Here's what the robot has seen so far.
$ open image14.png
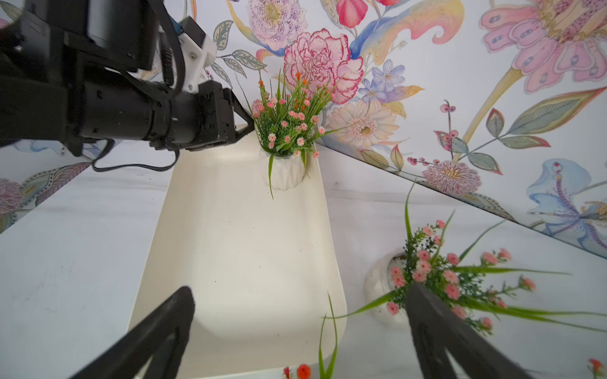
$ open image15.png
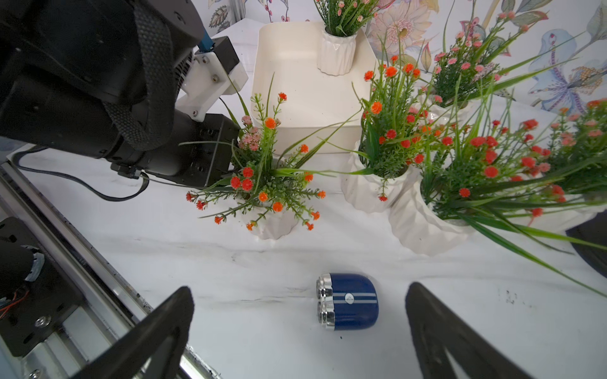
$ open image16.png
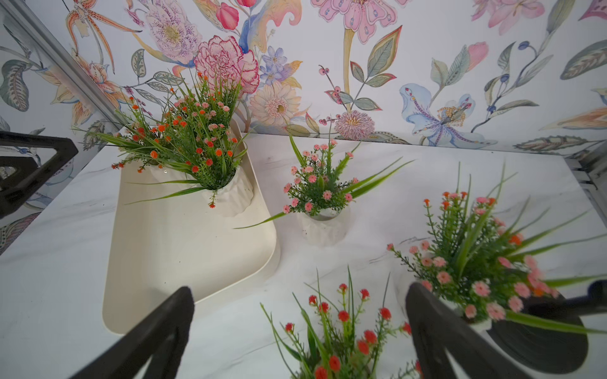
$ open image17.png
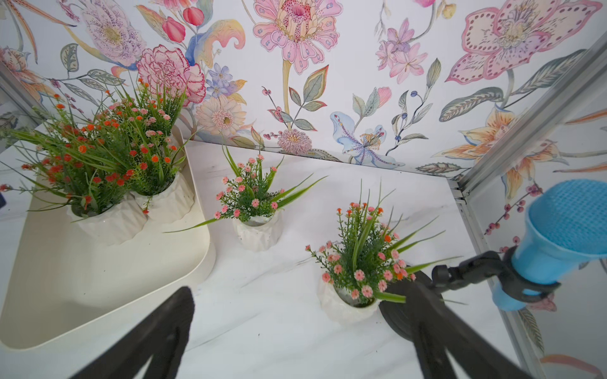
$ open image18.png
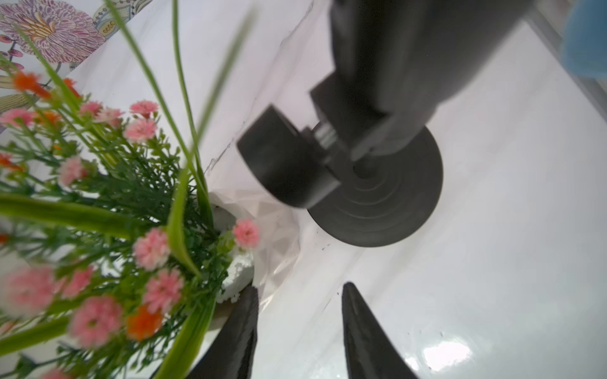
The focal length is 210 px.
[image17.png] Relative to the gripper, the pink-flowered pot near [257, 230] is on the left.
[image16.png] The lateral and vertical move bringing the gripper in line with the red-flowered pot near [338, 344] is 3.5 cm to the right and 11.2 cm down.
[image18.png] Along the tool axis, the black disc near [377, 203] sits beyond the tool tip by 7.6 cm.
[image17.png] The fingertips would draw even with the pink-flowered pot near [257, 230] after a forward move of 21.5 cm.
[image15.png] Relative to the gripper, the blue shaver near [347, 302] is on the right.
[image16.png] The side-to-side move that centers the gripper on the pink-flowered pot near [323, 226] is 3.8 cm to the right.
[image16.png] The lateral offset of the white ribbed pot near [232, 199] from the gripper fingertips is 12.0 cm to the left.
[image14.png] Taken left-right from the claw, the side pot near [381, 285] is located 10.7 cm to the right.
